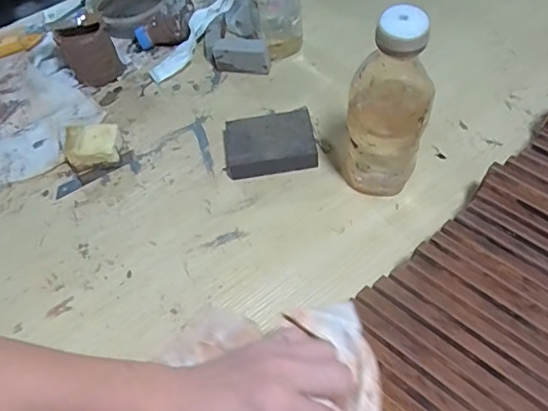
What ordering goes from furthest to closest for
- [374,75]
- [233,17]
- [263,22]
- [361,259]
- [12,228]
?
[233,17] > [263,22] > [12,228] > [361,259] > [374,75]

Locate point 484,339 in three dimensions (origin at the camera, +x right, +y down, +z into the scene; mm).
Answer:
(159, 102, 381)

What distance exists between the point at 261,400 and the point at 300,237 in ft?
0.723

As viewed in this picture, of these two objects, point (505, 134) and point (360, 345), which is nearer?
point (360, 345)

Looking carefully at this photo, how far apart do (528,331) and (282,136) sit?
30.5cm

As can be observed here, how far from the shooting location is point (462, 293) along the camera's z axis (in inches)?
15.87

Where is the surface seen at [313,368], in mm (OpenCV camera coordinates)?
(26, 108, 335)

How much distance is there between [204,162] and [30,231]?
0.674 feet

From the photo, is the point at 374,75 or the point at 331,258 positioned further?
the point at 331,258

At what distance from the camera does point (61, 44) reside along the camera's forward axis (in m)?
0.639

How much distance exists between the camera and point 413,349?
0.381 metres

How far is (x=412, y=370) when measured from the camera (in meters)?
0.373

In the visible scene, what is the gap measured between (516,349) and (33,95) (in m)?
0.629

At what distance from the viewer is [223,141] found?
580mm

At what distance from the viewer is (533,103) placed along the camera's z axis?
591mm

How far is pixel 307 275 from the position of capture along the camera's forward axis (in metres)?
0.492

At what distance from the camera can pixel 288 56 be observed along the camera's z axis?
65.4 cm

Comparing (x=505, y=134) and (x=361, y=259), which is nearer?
(x=361, y=259)

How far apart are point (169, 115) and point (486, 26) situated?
425 millimetres

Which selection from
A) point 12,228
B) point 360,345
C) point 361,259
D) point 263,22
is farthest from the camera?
point 263,22

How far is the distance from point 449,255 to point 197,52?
0.419 meters

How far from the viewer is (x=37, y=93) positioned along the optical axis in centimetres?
66.2

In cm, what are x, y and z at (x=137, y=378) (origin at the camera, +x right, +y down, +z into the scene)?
(-8.8, 11.2, 32.6)
